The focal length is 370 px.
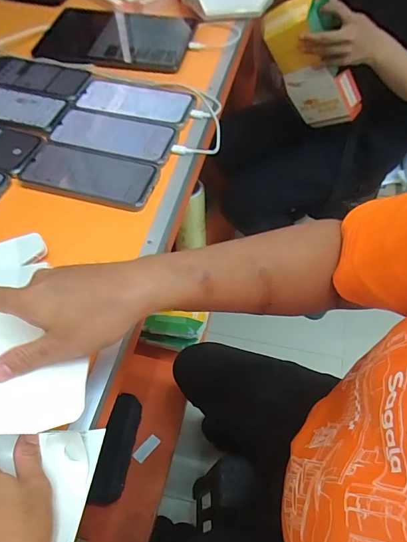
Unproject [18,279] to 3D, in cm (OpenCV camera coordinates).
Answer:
(-20.7, 1.6, 42.7)

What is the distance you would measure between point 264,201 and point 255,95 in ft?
1.55

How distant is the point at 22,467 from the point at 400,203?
373 millimetres

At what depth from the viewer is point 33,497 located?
231 mm

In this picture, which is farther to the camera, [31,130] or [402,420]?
[31,130]

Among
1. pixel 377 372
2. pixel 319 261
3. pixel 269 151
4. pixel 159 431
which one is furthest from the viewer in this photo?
pixel 269 151

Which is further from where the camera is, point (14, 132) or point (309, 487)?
point (14, 132)

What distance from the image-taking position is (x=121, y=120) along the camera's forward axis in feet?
2.03

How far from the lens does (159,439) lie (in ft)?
2.99

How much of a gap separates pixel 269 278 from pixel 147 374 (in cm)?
72.7

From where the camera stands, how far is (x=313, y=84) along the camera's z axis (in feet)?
3.20

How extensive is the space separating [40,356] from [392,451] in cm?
27.3

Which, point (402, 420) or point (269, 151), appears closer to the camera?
point (402, 420)

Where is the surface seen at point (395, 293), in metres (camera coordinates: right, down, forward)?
(0.159, 0.024, 0.319)

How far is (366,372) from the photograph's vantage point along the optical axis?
1.105 ft

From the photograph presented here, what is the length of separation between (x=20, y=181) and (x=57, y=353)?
0.32 metres

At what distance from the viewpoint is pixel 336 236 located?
14.88 inches

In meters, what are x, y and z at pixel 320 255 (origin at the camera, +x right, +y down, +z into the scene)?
(0.108, -0.008, 0.365)

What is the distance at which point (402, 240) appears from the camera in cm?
31.0

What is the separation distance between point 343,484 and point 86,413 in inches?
9.16

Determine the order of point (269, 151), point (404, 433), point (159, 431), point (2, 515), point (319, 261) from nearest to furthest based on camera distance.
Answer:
1. point (2, 515)
2. point (404, 433)
3. point (319, 261)
4. point (159, 431)
5. point (269, 151)

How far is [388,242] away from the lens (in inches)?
12.66

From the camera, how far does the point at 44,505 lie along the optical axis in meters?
0.23
